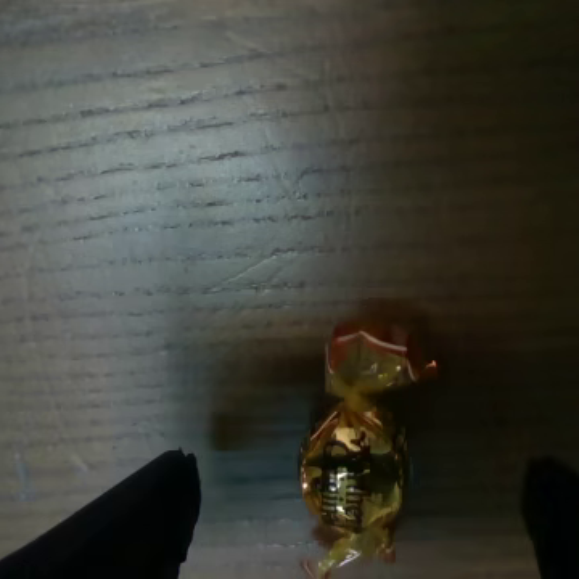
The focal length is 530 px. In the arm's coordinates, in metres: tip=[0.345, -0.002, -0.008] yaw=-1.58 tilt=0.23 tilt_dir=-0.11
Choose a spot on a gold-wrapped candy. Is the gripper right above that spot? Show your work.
Gold-wrapped candy: pixel (357, 454)
Spot straight below the gripper: (368, 456)
Offset right in the picture: about -0.002 m
Offset up in the picture: about 0.003 m
Picture right, in the arm's axes = (cos(yaw), sin(yaw)) = (cos(-1.58), sin(-1.58)) = (-0.009, -1.000)
Picture up, in the arm's axes = (-sin(yaw), cos(yaw)) = (1.000, -0.009)
Move = offset right * picture right + offset up * picture up = -0.002 * (-0.009, -1.000) + 0.003 * (1.000, -0.009) = (0.003, 0.002) m
New position = tip + move = (0.345, -0.002) + (0.003, 0.002) = (0.348, 0.000) m
Length of the move = sqrt(0.003^2 + 0.002^2) = 0.004 m
Lined up (within 0.02 m)? 0.004 < 0.02, so yes
